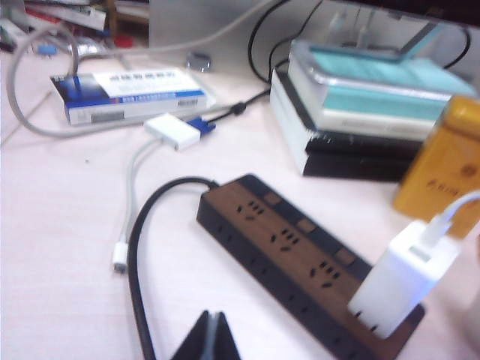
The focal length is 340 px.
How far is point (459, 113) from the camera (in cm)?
32.5
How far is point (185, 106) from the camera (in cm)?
48.9
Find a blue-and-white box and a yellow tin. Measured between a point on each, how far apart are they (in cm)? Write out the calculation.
Blue-and-white box: pixel (131, 91), depth ≈ 46.6 cm
Yellow tin: pixel (444, 170), depth ≈ 35.2 cm
Difference across the image ≈ 37.7 cm
Depth difference = 46.6 − 35.2 = 11.4 cm
Distance = √(difference across the image² + depth difference²) = √(37.7² + 11.4²) = 39.4 cm
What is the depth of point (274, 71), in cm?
55.9
